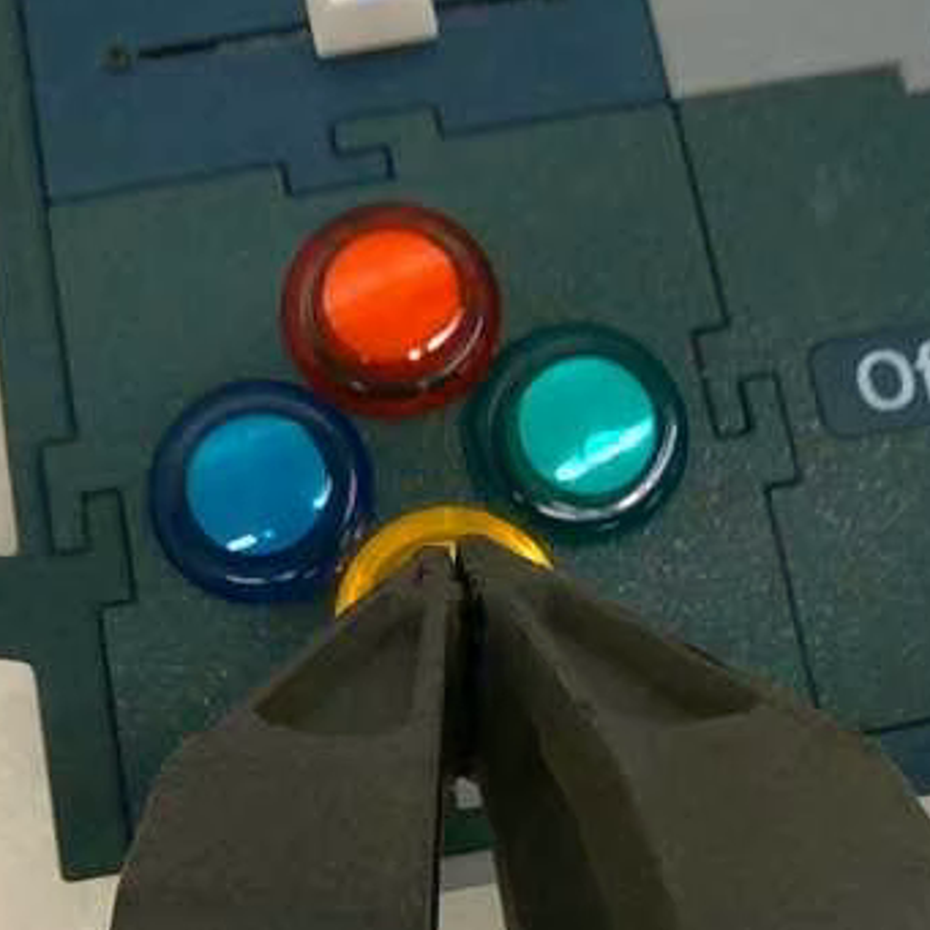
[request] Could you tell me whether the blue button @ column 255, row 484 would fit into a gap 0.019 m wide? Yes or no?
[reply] no
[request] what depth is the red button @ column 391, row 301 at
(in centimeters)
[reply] approximately 17.1 cm
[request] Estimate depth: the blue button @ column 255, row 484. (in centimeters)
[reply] approximately 16.6 cm
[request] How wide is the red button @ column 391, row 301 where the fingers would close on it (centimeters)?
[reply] approximately 3.2 cm
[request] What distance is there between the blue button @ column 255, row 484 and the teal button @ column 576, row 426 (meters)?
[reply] approximately 0.046 m
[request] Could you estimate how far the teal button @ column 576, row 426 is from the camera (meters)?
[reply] approximately 0.167 m
